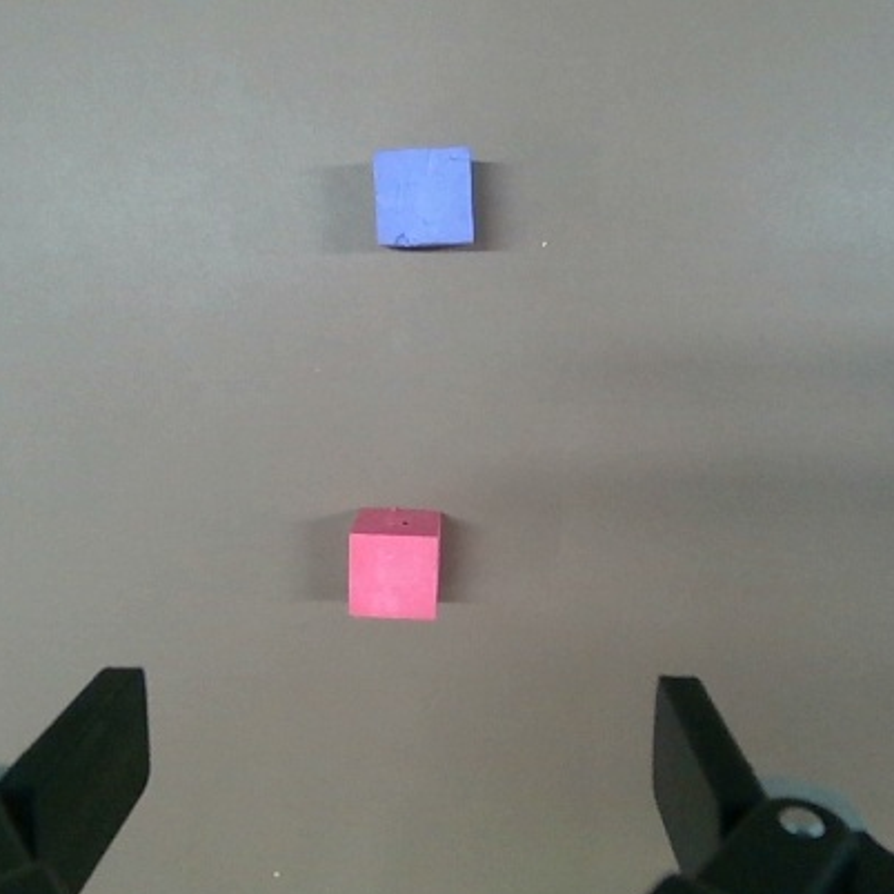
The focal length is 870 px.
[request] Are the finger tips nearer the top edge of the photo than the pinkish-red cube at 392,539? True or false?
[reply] False.
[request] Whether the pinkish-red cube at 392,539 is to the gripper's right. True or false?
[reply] False.
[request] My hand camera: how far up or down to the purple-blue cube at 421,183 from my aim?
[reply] 16.4 centimetres up.
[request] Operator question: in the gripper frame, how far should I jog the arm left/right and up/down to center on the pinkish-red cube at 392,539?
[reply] 3.3 centimetres left and 6.8 centimetres down.
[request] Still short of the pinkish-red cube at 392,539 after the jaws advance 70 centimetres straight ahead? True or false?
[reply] False.
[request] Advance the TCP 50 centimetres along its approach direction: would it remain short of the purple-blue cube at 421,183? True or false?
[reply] False.
